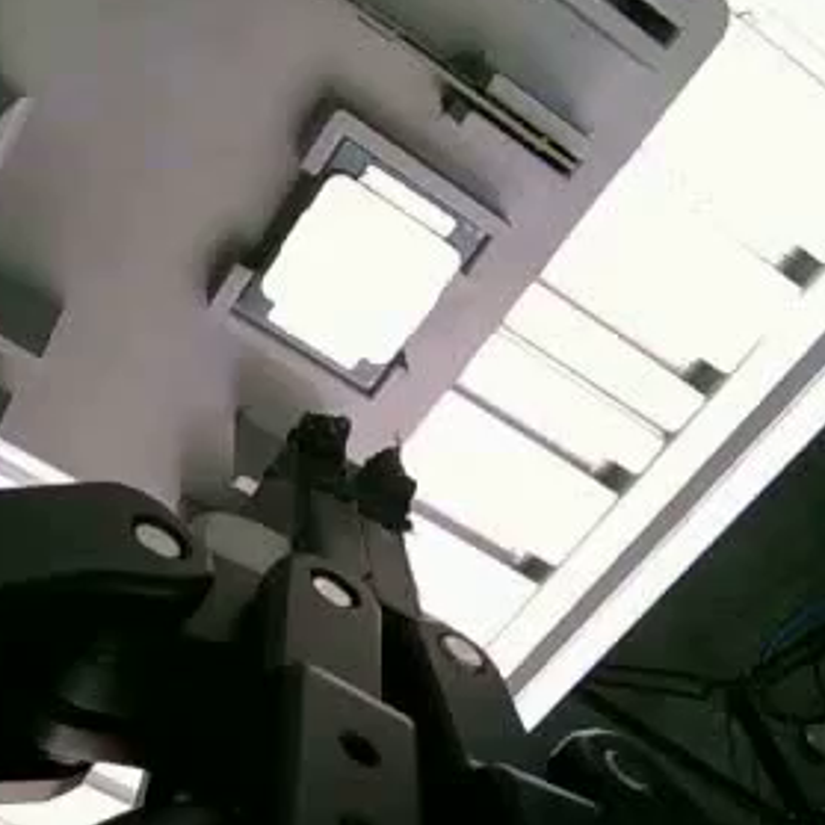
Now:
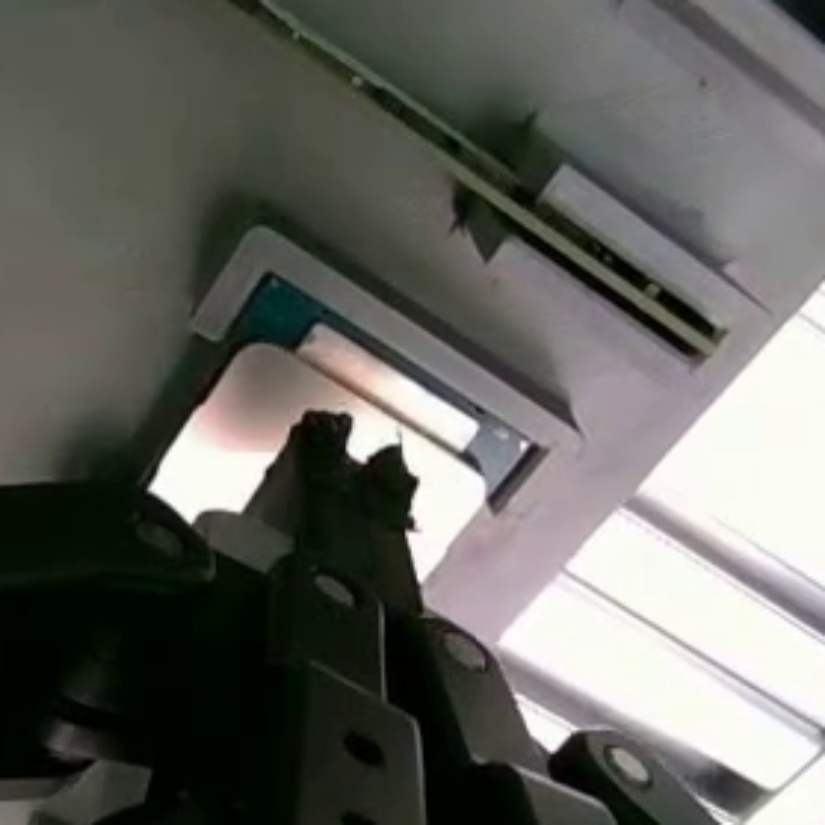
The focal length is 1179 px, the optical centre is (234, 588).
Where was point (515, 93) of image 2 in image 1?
[474, 39]
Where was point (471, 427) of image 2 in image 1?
[452, 223]
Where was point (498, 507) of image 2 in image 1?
[466, 272]
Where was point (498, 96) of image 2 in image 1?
[466, 40]
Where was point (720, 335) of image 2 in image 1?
[580, 162]
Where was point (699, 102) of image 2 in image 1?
[571, 44]
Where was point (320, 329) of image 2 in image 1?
[371, 168]
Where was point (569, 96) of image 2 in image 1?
[503, 41]
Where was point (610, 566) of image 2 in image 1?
[533, 323]
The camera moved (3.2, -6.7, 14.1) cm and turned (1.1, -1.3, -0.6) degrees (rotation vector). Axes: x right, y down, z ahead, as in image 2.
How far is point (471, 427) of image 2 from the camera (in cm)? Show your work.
Match in image 1: (452, 223)
Lens distortion: small
Corrected for the turn = (452, 223) rotated by (-1.1, 1.3, 0.6) degrees = (482, 249)
Parallax in y = 249 - 427 = -178 px
Pixels from centre = 249 - 588 = -339 px
Depth = (focal length · move down - pixels from centre · move ahead) / parallax = (1179 · (-6.7) - (-339) · 14.1) / (-178) = (-7899.3 - (-4779.9)) / (-178) = -3119.4 / (-178) = 17.5 cm
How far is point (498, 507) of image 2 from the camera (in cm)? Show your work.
Match in image 1: (466, 272)
Lens distortion: small
Corrected for the turn = (466, 272) rotated by (-1.1, 1.3, 0.6) degrees = (496, 297)
Parallax in y = 297 - 507 = -210 px
Pixels from centre = 297 - 588 = -291 px
Depth = (focal length · move down - pixels from centre · move ahead) / parallax = (1179 · (-6.7) - (-291) · 14.1) / (-210) = (-7899.3 - (-4103.1)) / (-210) = -3796.2 / (-210) = 18.1 cm
